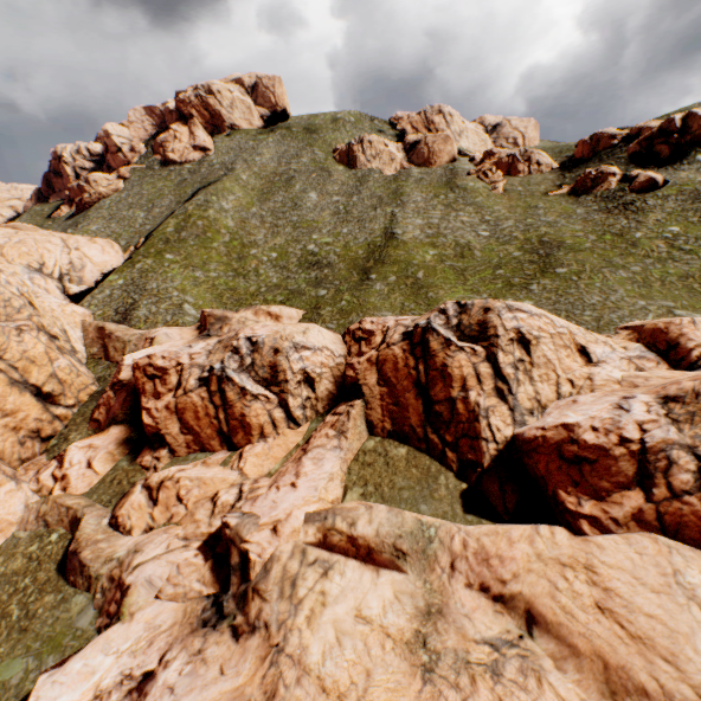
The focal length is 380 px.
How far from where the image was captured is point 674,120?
52112 millimetres

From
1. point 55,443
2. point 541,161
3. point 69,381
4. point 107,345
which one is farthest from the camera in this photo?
point 541,161

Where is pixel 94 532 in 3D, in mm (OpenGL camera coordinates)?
(-16158, -11495, -23933)

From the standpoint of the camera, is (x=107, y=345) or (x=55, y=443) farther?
(x=107, y=345)

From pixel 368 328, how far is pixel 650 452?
802 inches

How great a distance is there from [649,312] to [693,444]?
63.5 feet

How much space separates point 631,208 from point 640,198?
2.29 m

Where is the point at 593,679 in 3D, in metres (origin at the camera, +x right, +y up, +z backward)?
(8.66, -11.70, -13.01)

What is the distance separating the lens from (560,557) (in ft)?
53.6

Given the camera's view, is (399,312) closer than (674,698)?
No

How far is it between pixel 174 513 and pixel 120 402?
13.4 m

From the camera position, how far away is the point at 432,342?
26.6 metres

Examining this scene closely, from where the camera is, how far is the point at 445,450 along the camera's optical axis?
78.1 ft

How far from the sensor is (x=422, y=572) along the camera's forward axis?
18.2 metres

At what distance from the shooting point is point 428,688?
12.5 m

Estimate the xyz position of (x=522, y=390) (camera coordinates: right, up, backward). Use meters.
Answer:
(11.22, -2.61, -24.38)

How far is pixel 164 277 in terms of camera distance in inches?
1988

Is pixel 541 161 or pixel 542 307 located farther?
pixel 541 161

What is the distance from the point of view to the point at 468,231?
53454mm

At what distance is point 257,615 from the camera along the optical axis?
638 inches

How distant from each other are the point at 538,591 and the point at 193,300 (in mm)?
45594

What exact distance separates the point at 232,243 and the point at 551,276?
44.7 m

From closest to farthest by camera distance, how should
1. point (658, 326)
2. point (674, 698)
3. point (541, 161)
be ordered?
point (674, 698), point (658, 326), point (541, 161)
